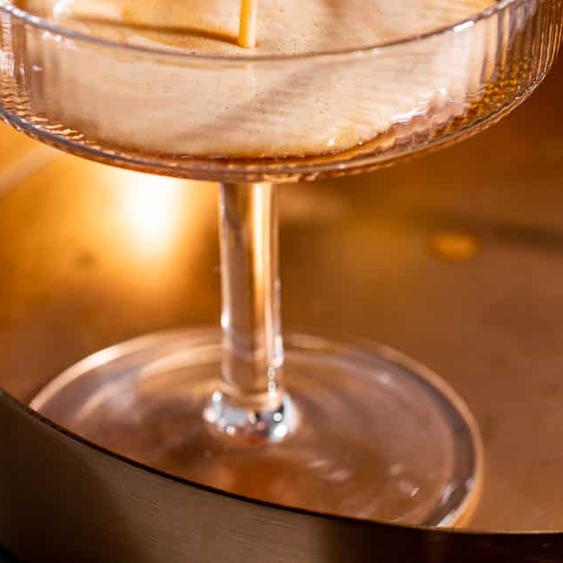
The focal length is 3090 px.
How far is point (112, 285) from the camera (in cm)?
59.7
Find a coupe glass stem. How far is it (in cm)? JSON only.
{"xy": [251, 318], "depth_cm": 55.5}
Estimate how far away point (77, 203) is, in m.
0.617
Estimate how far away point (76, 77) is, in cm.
49.0
